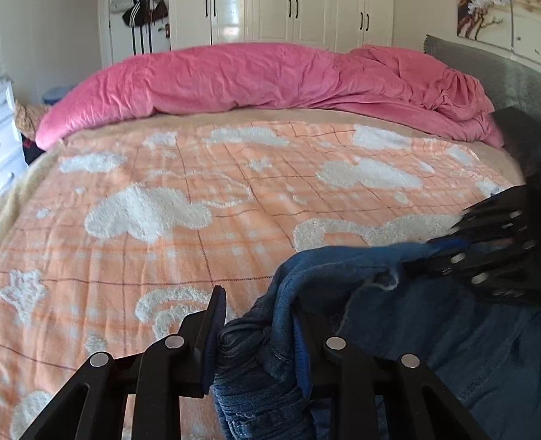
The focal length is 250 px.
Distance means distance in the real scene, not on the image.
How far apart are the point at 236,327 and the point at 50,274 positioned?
7.54 inches

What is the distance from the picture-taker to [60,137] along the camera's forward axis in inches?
18.69

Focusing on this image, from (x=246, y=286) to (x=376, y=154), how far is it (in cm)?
33.6

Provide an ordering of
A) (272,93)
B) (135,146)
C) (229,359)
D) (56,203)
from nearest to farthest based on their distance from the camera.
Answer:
(229,359) → (56,203) → (135,146) → (272,93)

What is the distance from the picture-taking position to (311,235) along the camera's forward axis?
0.753 ft

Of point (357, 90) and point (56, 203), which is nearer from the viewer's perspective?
point (56, 203)

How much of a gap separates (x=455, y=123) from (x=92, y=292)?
97.8 centimetres

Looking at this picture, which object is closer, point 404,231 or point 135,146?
point 404,231

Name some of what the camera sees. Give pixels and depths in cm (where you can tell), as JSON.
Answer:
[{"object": "rolled pink duvet", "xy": [257, 80], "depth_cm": 57.3}, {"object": "orange checked blanket", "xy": [183, 216], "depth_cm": 23.6}, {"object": "grey headboard", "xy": [520, 80]}]

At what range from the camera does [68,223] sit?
21.6cm

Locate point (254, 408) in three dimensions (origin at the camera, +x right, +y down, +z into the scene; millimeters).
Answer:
(-5, 75, 80)

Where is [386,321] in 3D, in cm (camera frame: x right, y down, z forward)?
(6.5, 5.5, 12.1)

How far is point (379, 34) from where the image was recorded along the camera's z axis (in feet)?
6.591

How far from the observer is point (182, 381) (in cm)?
5.8

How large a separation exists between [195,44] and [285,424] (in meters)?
2.652

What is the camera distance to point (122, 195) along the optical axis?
0.253 metres

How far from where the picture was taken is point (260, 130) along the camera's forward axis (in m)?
0.438

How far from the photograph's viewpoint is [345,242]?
226 millimetres
